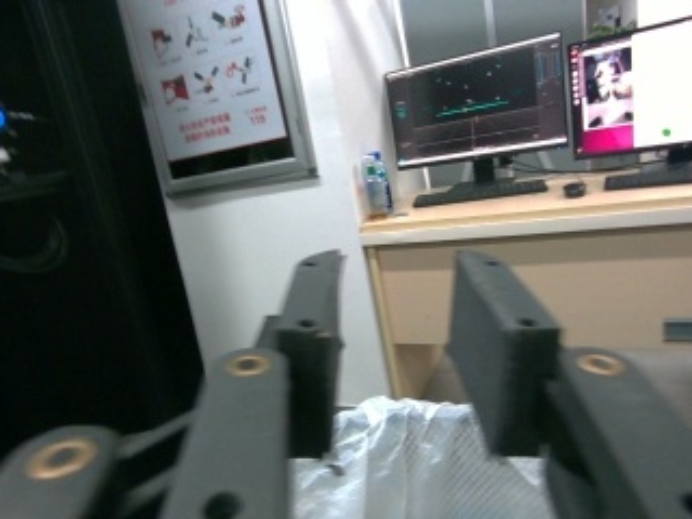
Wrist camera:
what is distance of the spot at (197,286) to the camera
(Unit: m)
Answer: 1.84 m
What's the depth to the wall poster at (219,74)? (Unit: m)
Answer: 1.51 m
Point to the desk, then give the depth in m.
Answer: (593,213), 1.19 m
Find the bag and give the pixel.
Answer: (420,455)
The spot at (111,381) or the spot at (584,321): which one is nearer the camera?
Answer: The spot at (584,321)
